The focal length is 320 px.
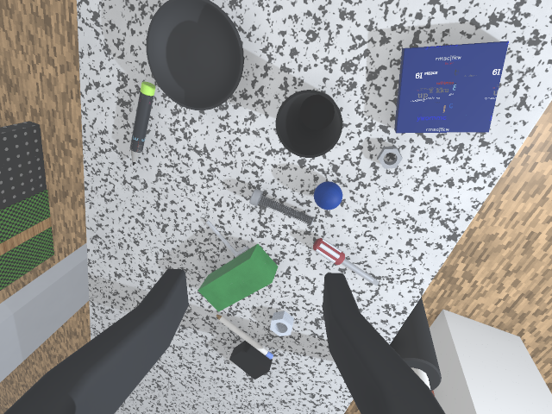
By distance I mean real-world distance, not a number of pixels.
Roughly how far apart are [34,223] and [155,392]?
4.741 feet

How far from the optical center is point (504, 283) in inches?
54.54

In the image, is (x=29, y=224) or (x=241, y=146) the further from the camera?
(x=29, y=224)

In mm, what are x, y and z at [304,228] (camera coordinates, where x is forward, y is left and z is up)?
(499, -44, -33)

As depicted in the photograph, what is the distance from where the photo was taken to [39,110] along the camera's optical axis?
1.555 meters

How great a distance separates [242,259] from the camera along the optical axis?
51.8 centimetres

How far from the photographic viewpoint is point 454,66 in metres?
0.345

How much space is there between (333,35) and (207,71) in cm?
16.7

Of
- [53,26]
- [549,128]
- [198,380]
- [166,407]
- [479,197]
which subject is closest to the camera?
[479,197]

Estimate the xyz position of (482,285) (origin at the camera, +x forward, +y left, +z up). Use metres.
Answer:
(1.413, -0.913, -0.345)

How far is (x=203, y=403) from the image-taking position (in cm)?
77.4

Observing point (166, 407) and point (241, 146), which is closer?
point (241, 146)

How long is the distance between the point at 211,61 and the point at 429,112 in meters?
0.278

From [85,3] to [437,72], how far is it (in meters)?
0.456

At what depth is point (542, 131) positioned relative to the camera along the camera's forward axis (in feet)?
3.645

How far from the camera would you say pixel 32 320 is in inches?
47.74

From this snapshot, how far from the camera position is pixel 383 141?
1.365ft
